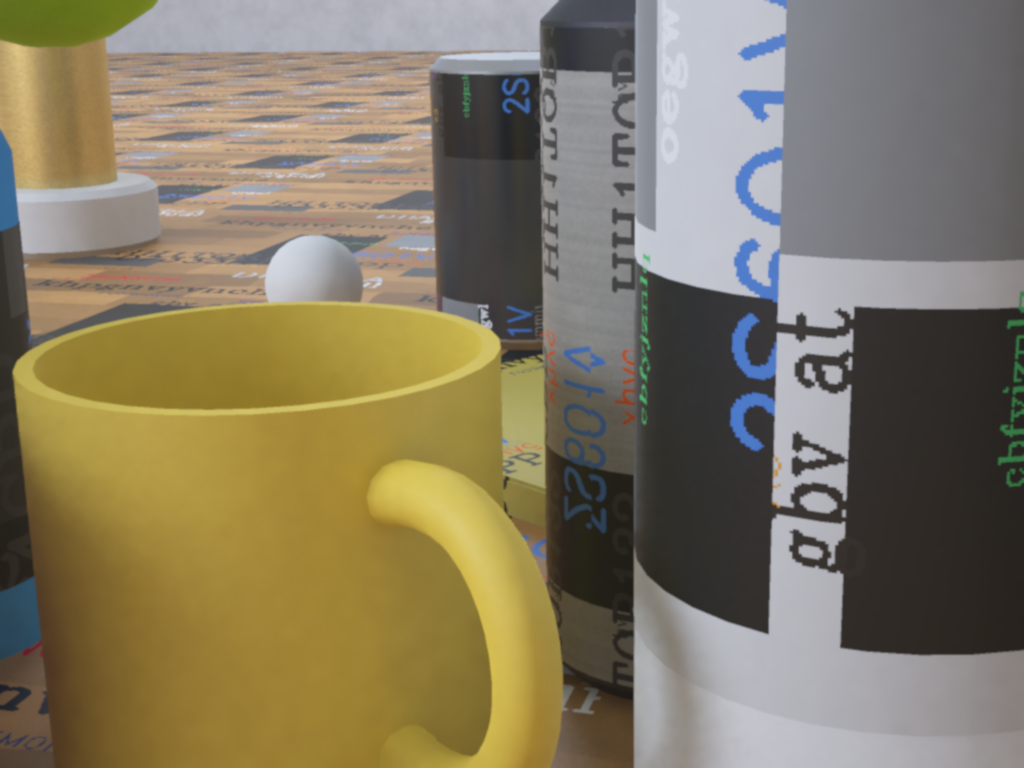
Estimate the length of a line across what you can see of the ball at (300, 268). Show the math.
Actual size ≈ 3.7 cm
Edge pixels: (268, 268), (360, 269)
Apparent size = √((360 - 268)² + (269 - 268)²) = 92 px
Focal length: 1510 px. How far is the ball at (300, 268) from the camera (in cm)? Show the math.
Distance from the camera = focal length · actual size / apparent size = 1510 · 3.7 / 92 = 60.7 cm
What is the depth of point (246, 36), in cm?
345.5
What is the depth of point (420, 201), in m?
0.994
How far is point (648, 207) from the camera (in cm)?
21.0
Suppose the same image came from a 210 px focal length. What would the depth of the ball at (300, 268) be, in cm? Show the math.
Distance from the camera = focal length · actual size / apparent size = 210 · 3.7 / 92 = 8.4 cm
